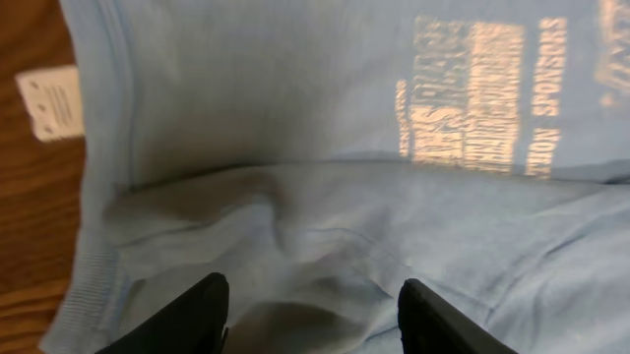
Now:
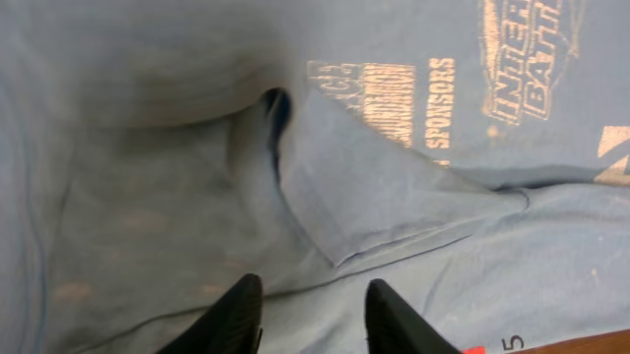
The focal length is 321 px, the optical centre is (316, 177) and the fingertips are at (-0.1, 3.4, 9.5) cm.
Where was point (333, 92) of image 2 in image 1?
[439, 52]
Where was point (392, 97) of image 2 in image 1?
[499, 59]
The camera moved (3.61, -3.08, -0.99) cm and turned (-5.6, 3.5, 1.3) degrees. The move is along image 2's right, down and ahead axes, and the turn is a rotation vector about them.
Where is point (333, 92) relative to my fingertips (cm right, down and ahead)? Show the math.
Same point in image 1: (439, 52)
Lens distortion: small
Corrected for the turn = (439, 52) rotated by (5.6, -3.5, -1.3) degrees = (419, 15)
Parallax in x = 419 - 333 = 86 px
Pixels from centre = 419 - 316 = 103 px
Depth = (focal length × move right - pixels from centre × move ahead) / parallax = (321 × 3.61 - 103 × (-0.99)) / 86 = (1158.81 - (-101.97)) / 86 = 1260.78 / 86 = 14.7 cm
Right of the camera = (x - centre x) × depth / focal length = (333 - 316) × 14.7 / 321 = 0.8 cm
Down from the camera = (y - centre y) × depth / focal length = (92 - 177) × 14.7 / 321 = -3.9 cm
Offset = (right, down, depth) - fingertips = (0.8, -3.9, 14.7) - (-0.1, 3.4, 9.5) = (0.9, -7.3, 5.2) cm
Would closing now pinch that exact spot? no
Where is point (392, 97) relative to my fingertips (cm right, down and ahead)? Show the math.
Same point in image 1: (499, 59)
Lens distortion: small
Corrected for the turn = (499, 59) rotated by (5.6, -3.5, -1.3) degrees = (478, 22)
Parallax in x = 478 - 392 = 86 px
Pixels from centre = 478 - 316 = 162 px
Depth = (focal length × move right - pixels from centre × move ahead) / parallax = (321 × 3.61 - 162 × (-0.99)) / 86 = (1158.81 - (-160.38)) / 86 = 1319.19 / 86 = 15.3 cm
Right of the camera = (x - centre x) × depth / focal length = (392 - 316) × 15.3 / 321 = 3.6 cm
Down from the camera = (y - centre y) × depth / focal length = (97 - 177) × 15.3 / 321 = -3.8 cm
Offset = (right, down, depth) - fingertips = (3.6, -3.8, 15.3) - (-0.1, 3.4, 9.5) = (3.7, -7.2, 5.8) cm
Would closing now pinch that exact spot? no
